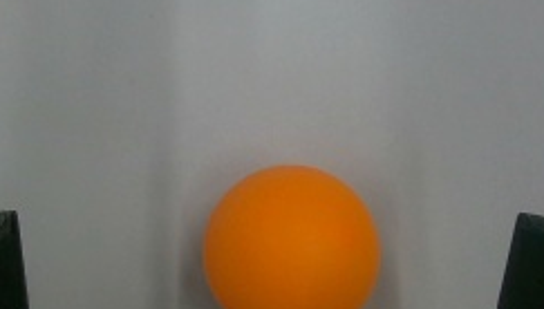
Prompt: Looking at this photo, what's the depth of the point at [280, 153]?
Response: 5.5 inches.

Prompt: is the point at [469, 265] closer than 10 inches to the camera
Answer yes or no.
Response: Yes.

Prompt: How far is the point at [283, 68] away from the point at [466, 124]?
Response: 2.1 inches.

Prompt: What distance is the point at [186, 229] from the camera at?
Response: 5.4 inches.

